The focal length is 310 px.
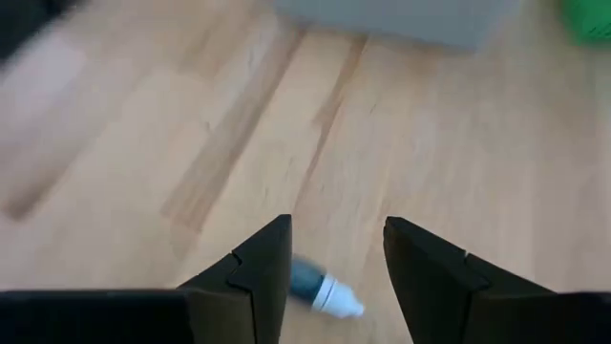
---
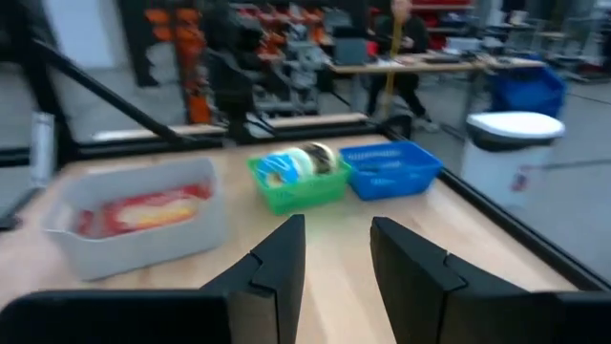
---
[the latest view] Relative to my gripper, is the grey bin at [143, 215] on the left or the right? left
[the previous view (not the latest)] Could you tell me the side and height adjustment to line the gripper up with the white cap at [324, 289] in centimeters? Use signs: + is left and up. 0, -5
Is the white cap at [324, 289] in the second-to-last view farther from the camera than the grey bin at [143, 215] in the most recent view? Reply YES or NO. NO.
